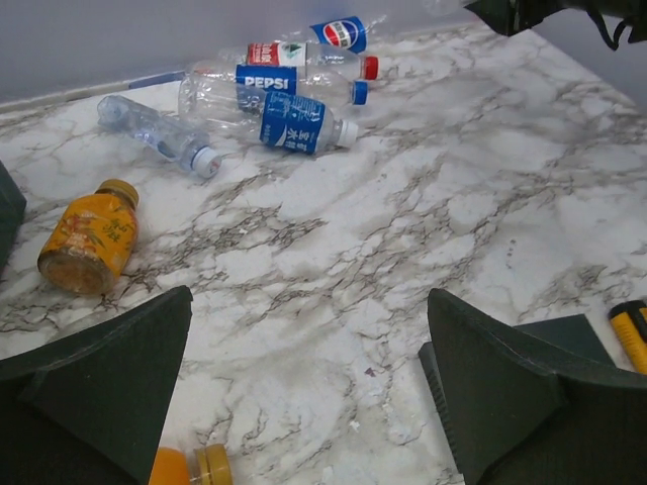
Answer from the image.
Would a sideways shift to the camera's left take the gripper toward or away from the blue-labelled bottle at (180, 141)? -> Toward.
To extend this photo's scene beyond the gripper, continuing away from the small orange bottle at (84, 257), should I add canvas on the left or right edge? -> Right.
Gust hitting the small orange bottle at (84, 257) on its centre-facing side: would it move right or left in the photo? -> Left.
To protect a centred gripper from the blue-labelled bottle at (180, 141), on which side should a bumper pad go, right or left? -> Left.
